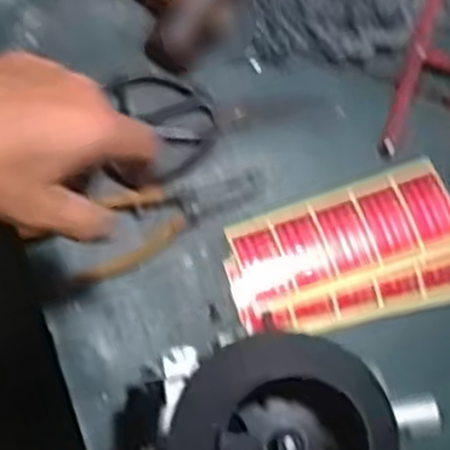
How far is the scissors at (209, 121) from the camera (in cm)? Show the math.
Edges: (110, 97), (329, 104)
Physical span across the line of sight ~ 18.9 cm
Span in pixels = sqrt((329 - 110)**2 + (104 - 97)**2) = 219 px
Focal length ~ 870 px
Distance = focal length * physical span / span in pixels = 870 * 18.9 / 219 = 75.1 cm
